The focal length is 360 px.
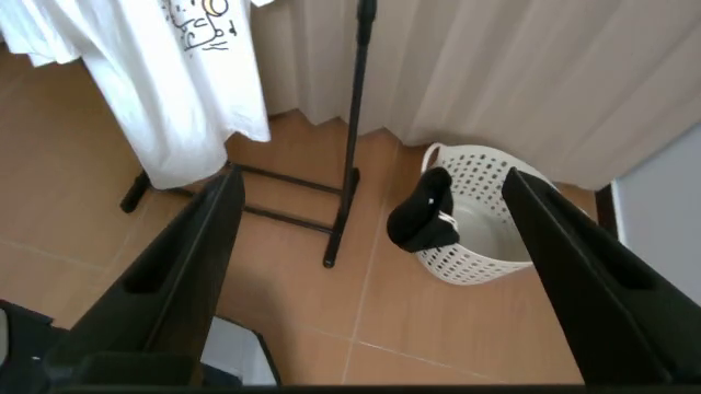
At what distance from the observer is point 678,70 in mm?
938

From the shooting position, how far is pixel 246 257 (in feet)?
3.934

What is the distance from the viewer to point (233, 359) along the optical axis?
0.800 m

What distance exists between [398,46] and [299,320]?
2.996 ft

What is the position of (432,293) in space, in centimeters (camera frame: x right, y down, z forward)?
(27.7, 32.1, 119.2)

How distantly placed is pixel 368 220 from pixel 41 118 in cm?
135.1

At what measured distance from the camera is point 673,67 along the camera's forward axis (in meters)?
0.932

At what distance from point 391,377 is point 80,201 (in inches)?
47.00

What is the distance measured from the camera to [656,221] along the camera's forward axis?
112.6 centimetres

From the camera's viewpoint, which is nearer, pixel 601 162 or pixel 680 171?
pixel 680 171

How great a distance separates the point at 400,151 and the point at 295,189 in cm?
45.9

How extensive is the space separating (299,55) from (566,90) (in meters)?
0.845

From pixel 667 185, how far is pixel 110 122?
6.579 ft

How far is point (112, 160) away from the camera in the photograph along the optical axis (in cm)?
133.5

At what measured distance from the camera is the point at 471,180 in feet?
4.029

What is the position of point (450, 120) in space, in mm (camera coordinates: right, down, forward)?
(374, -283, 1315)

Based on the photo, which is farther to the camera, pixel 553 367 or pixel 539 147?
pixel 539 147

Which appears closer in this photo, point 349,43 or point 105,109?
point 349,43

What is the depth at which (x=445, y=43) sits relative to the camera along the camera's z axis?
100.7 centimetres

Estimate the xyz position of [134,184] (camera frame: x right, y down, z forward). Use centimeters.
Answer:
(-76.5, -4.7, 126.5)

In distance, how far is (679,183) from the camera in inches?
42.48
